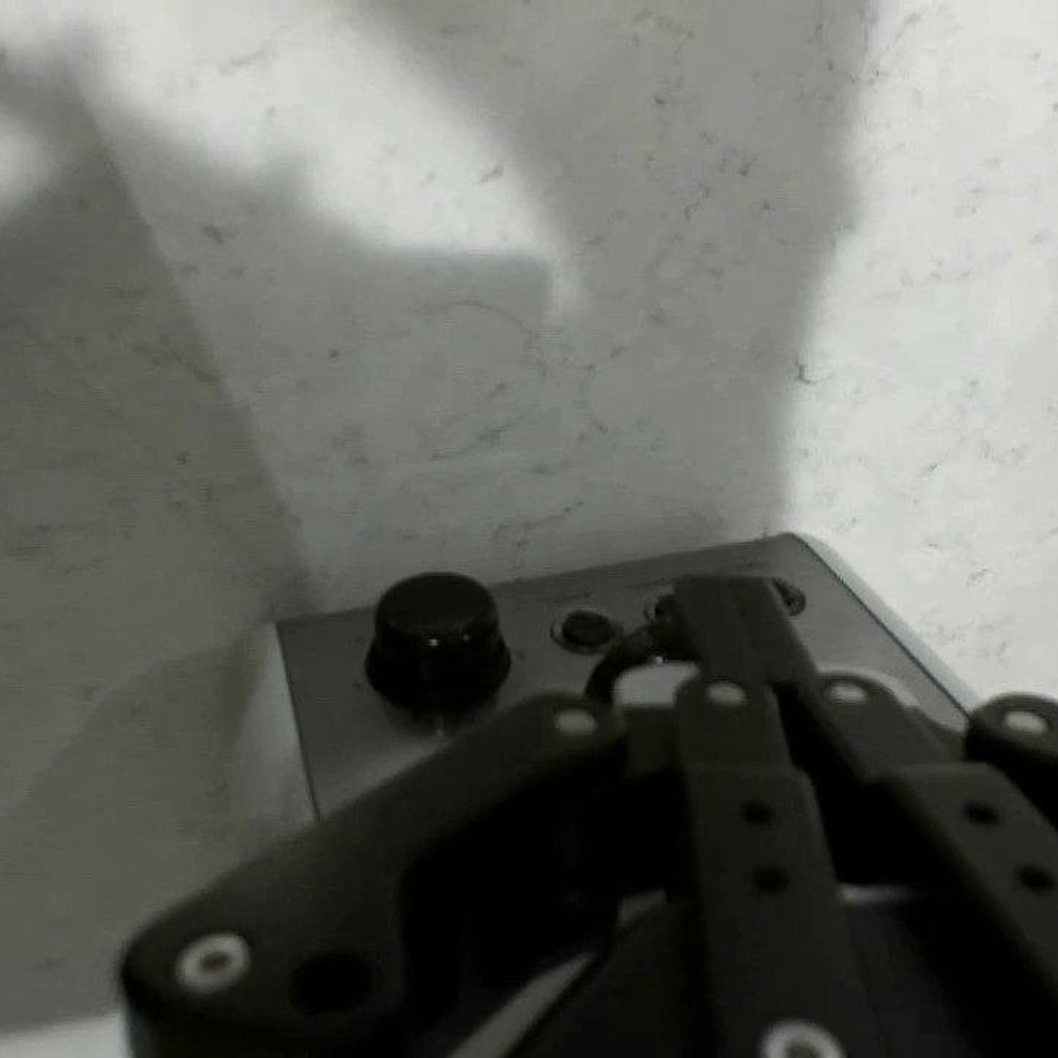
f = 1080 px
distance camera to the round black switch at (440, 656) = 21.3 cm
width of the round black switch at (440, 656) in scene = 2.7 cm
